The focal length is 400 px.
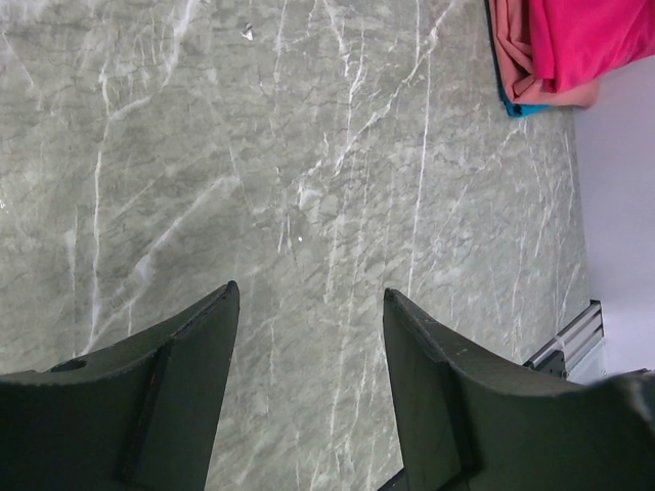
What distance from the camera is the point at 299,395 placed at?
326mm

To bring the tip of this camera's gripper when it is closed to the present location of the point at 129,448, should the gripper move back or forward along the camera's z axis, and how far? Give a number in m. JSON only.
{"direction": "back", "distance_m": 0.080}

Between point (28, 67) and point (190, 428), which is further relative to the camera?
point (28, 67)

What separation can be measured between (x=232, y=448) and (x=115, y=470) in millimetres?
247

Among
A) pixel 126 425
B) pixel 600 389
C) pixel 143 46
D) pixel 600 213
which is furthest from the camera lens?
pixel 600 213

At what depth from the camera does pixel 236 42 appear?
0.953ft

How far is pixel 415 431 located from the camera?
0.321 ft

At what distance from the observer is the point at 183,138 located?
0.267 meters

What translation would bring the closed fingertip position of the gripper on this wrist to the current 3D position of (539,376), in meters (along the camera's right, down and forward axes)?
(0.046, 0.006, -0.075)

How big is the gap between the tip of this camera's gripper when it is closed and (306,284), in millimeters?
181

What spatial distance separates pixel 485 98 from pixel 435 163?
0.139 metres

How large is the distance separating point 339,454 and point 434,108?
1.179ft

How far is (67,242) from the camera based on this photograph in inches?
8.92

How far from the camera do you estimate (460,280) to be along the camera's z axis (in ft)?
1.522

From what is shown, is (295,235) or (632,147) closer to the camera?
(295,235)

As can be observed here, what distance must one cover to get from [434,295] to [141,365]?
1.280 feet

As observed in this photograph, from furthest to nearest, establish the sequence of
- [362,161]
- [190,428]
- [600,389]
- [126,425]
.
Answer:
[362,161] → [190,428] → [126,425] → [600,389]

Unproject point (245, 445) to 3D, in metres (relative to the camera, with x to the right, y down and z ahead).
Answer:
(-0.060, 0.147, 0.296)

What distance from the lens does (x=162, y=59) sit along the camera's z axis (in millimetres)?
258

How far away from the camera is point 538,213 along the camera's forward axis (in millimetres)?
587

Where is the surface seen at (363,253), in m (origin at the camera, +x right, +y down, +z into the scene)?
(0.035, 0.005, 0.369)

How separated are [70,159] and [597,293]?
83.8 centimetres

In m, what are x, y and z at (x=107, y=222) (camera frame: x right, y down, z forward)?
(-0.131, -0.015, 0.240)

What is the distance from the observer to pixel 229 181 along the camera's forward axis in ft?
0.944

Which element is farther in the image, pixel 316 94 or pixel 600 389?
pixel 316 94

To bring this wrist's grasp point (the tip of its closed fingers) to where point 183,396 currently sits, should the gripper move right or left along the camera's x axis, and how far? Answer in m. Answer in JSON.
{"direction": "left", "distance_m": 0.028}

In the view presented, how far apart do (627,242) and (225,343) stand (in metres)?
0.773
